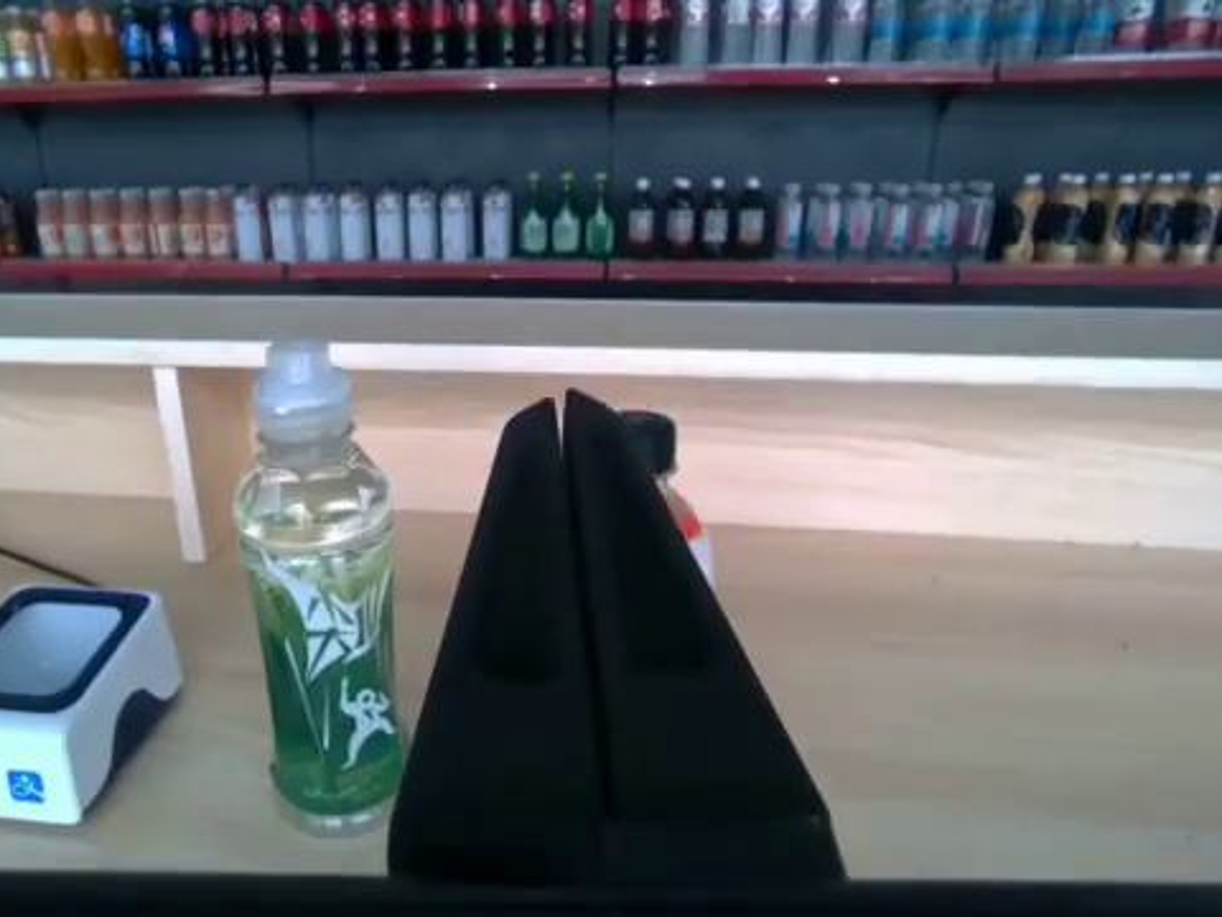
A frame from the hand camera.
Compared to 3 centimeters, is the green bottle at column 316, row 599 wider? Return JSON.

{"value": true}

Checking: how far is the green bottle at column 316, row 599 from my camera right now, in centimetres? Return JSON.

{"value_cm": 29.9}

